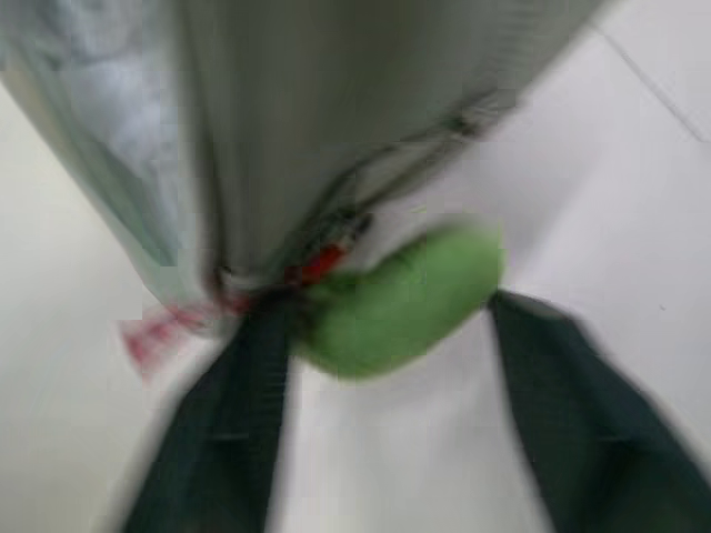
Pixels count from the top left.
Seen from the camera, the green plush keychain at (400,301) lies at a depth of 9.2 cm.
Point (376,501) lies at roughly 13.9 cm from the camera.
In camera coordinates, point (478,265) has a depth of 10.1 cm.
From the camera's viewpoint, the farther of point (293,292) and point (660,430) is point (293,292).
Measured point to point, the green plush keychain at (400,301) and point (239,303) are 3.3 cm apart.
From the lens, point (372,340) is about 9.5 cm away.
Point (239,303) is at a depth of 8.9 cm.
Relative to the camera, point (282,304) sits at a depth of 9.5 cm.
